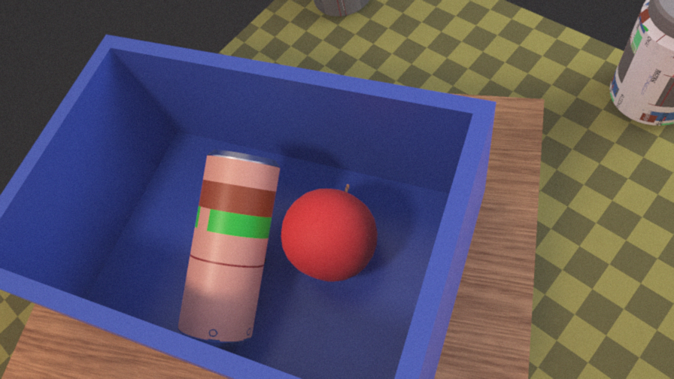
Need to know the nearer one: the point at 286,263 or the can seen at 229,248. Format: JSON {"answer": "can seen at 229,248"}
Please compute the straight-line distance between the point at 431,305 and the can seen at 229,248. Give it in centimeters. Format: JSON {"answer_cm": 15.2}
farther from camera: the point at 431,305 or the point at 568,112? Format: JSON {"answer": "point at 568,112"}
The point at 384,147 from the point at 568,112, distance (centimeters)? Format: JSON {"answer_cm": 16.9}
